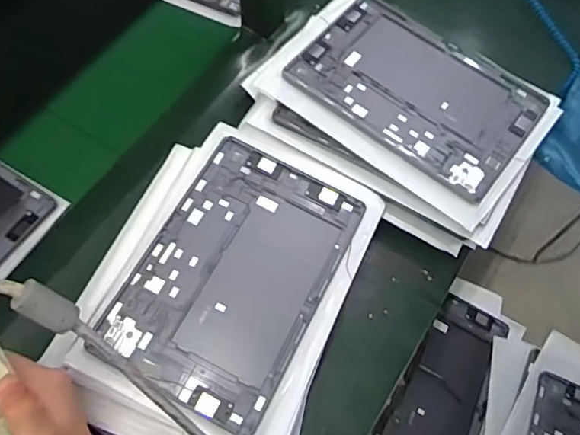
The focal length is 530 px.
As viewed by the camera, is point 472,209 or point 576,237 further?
point 576,237

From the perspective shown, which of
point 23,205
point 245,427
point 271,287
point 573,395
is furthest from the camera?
point 573,395

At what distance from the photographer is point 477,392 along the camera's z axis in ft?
2.278

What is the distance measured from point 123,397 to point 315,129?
0.330m

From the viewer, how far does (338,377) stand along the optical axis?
528 millimetres

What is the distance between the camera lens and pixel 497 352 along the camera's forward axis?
71.2cm

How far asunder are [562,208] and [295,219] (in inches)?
37.85

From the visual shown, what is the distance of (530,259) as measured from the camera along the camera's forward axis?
1.338m

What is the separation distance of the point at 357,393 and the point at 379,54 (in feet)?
1.234

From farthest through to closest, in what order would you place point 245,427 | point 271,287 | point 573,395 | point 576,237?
point 576,237, point 573,395, point 271,287, point 245,427

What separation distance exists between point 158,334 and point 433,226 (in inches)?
11.60

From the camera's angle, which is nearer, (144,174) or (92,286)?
(92,286)

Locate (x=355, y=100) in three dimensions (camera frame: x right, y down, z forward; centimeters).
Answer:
(7.2, -12.9, 58.8)

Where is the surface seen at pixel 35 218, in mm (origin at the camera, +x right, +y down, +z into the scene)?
(-277, 1, 578)

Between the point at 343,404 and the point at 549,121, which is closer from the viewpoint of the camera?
the point at 343,404

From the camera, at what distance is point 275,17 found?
69.1 cm

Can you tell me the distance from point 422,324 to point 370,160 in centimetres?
17.9

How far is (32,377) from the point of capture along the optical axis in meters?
0.390

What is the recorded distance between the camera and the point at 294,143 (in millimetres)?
579

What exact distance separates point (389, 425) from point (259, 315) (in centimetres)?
27.0

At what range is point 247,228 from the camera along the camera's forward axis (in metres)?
0.529

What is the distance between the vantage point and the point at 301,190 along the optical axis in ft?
1.809

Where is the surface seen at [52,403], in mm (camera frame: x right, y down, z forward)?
(-178, 139, 396)
